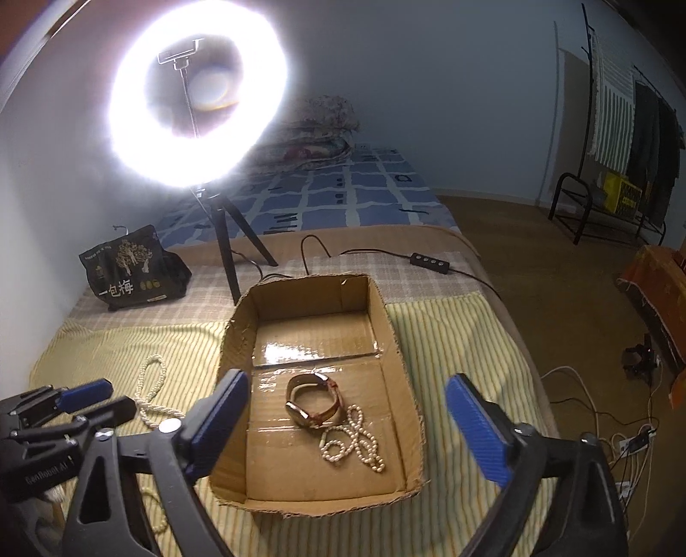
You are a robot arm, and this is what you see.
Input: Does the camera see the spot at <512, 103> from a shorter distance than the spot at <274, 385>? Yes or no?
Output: no
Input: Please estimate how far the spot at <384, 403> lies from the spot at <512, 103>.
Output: About 188.9cm apart.
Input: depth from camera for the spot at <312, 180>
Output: I'd estimate 90.5cm.
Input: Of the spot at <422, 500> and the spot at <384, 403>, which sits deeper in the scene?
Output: My answer is the spot at <384, 403>.
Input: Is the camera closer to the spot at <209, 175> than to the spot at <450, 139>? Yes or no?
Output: yes
